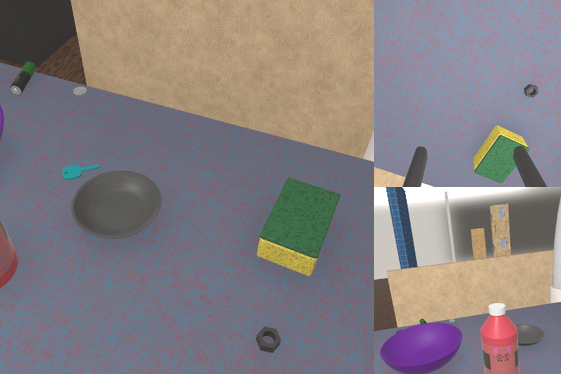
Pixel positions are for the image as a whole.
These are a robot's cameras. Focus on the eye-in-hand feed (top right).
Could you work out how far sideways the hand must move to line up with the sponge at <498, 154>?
right 61 millimetres
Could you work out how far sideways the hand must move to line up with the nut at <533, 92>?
right 119 millimetres
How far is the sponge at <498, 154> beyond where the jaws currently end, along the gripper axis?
111 millimetres
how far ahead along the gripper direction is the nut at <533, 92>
145 millimetres
